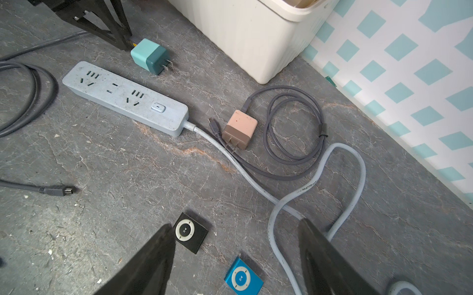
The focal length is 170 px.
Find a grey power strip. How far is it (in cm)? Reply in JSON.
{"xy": [94, 83], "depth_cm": 23.6}
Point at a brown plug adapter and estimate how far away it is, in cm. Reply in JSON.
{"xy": [240, 127], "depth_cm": 24.8}
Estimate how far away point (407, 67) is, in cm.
28.3
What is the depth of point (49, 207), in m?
0.202
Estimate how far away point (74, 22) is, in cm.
23.9
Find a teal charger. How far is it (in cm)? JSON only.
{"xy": [150, 55], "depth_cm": 26.6}
